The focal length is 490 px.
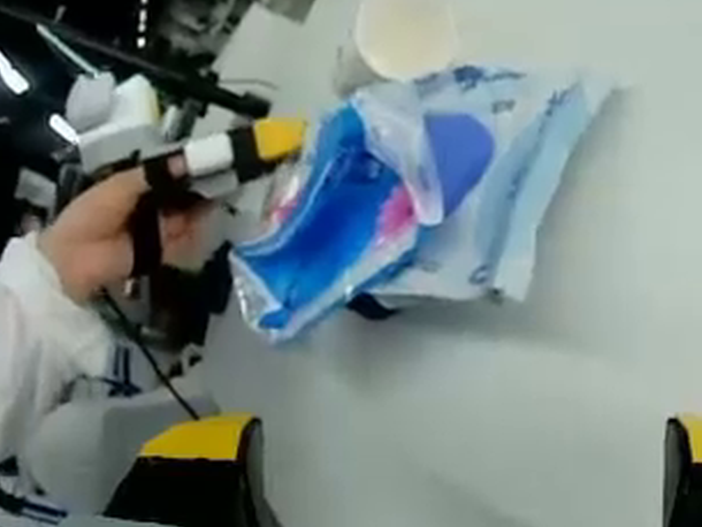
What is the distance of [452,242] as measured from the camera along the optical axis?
0.620 feet

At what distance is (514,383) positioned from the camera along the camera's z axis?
183 mm

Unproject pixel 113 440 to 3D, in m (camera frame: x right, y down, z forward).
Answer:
(-0.313, 0.231, 0.547)

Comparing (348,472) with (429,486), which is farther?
(348,472)

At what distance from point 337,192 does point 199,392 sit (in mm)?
521

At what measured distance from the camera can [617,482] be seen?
5.14 inches

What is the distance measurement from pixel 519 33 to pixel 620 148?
11.1cm

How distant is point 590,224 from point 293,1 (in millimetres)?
4858

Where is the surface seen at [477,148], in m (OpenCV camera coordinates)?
(0.056, -0.051, 0.208)

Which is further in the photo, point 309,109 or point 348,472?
point 309,109

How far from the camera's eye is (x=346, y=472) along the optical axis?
281 millimetres

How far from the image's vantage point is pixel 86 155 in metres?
0.314

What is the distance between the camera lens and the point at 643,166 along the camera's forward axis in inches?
5.90

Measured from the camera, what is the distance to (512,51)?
9.27 inches

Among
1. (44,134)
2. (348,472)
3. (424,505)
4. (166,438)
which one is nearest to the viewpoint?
(166,438)

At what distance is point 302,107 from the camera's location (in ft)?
1.863

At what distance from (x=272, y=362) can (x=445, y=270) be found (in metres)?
0.288
